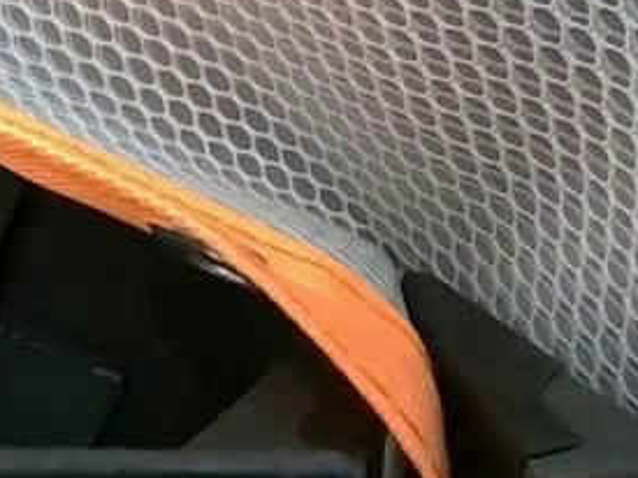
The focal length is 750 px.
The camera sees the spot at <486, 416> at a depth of 6.9 cm.
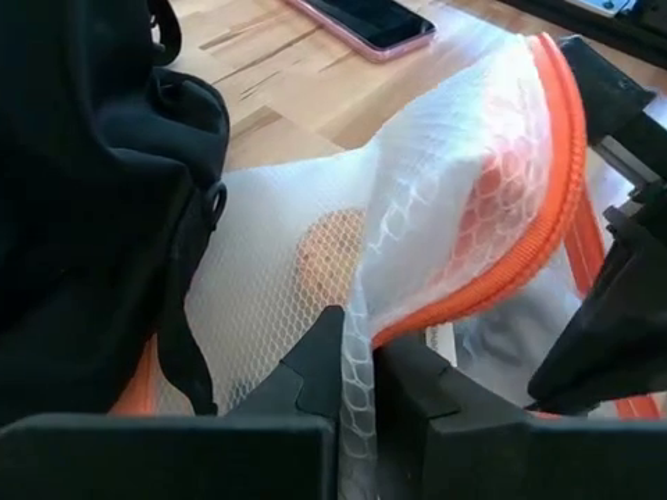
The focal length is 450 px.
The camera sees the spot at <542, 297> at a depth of 23.6 cm.
